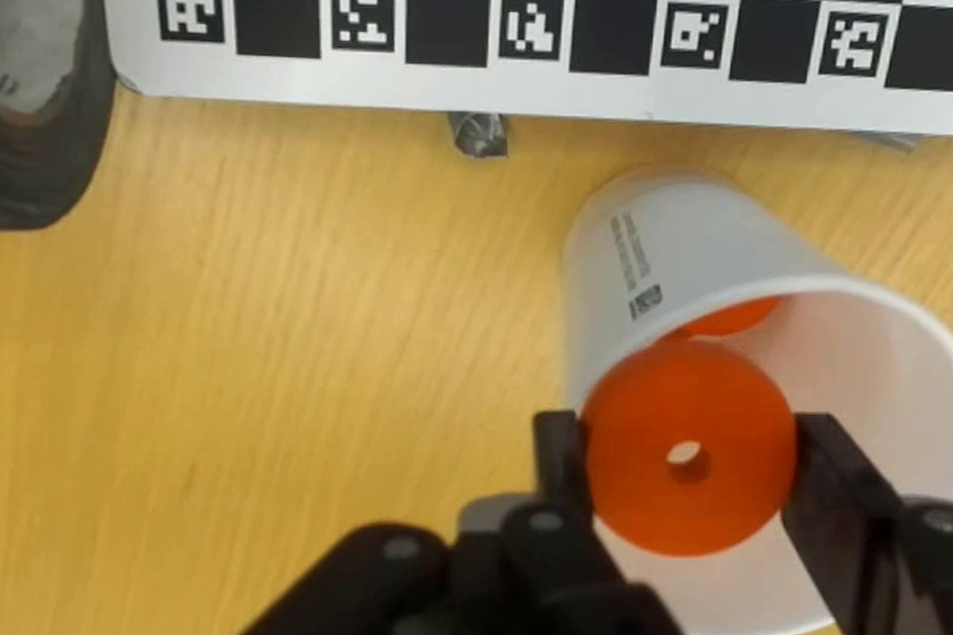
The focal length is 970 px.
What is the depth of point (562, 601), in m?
0.101
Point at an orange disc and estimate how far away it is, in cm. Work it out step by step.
Position in the image: (689, 390)
Opposite edges: (681, 335), (701, 555)
Span in the image = √((701 - 681)² + (555 - 335)²) = 221 px
Real span ≈ 3.8 cm
Distance = focal length · real span / span in the image = 970 · 3.8 / 221 = 16.7 cm
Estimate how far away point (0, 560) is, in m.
0.327
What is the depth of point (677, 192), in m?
0.238
